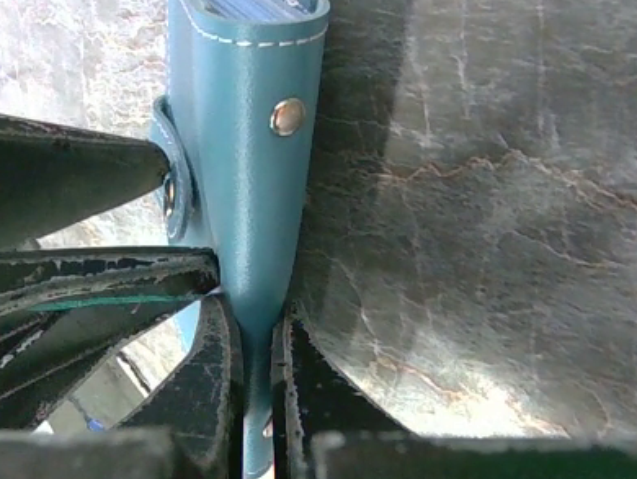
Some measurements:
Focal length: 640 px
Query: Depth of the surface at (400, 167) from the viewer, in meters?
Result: 0.136
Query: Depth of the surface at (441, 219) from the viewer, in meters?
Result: 0.131
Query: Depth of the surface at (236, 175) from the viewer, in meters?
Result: 0.110
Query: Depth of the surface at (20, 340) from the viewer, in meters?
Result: 0.119
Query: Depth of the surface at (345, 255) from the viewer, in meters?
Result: 0.155
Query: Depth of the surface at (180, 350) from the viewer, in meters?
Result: 0.232
